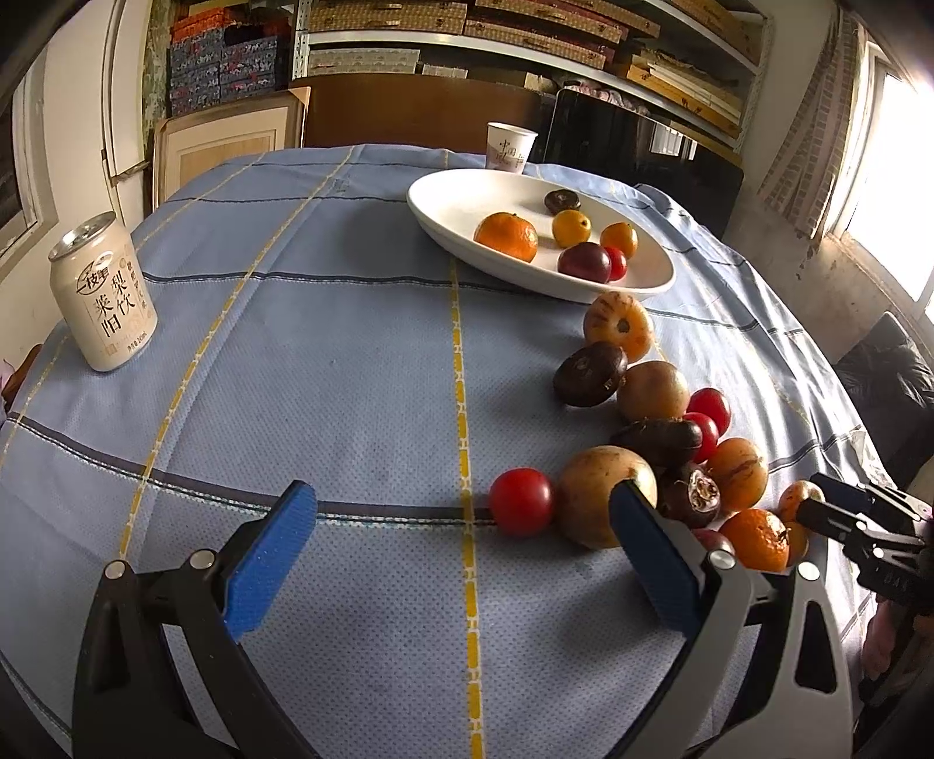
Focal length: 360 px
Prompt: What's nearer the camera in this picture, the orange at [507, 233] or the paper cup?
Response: The orange is closer.

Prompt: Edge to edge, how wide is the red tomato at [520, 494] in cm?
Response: About 2.5 centimeters, judging by the image.

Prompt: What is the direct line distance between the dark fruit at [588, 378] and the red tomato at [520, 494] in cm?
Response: Straight line: 7.3 centimeters.

